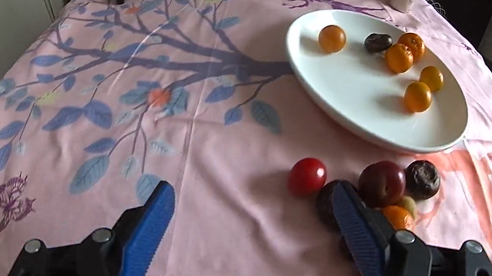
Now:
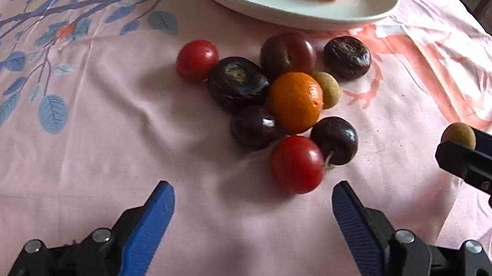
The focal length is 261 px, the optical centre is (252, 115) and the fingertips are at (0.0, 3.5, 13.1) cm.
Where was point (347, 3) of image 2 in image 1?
[426, 118]
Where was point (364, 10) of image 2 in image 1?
[438, 125]
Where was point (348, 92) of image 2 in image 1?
[418, 212]
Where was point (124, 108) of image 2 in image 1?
[235, 209]
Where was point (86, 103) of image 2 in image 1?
[193, 195]
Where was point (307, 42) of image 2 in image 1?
[400, 173]
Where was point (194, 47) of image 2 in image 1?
[307, 165]
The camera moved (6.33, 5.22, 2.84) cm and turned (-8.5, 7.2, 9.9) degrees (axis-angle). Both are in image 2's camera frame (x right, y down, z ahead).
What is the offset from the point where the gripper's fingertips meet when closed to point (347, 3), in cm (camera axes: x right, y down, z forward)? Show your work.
Same point in image 1: (426, 118)
Lens distortion: too large to triangulate
Depth ≈ 26.3 cm
Right of the camera ≈ 10.8 cm
Down from the camera ≈ -12.8 cm
From the fingertips = (right, down, depth) - fingertips = (10.8, -12.8, 26.3) - (0.0, 3.5, 13.1) = (10.8, -16.3, 13.2) cm
Between the fingers? no
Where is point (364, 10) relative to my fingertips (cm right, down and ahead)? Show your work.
Same point in image 1: (438, 125)
Lens distortion: too large to triangulate
Depth ≈ 25.6 cm
Right of the camera ≈ 12.6 cm
Down from the camera ≈ -11.8 cm
From the fingertips = (right, down, depth) - fingertips = (12.6, -11.8, 25.6) - (0.0, 3.5, 13.1) = (12.6, -15.3, 12.5) cm
Between the fingers? no
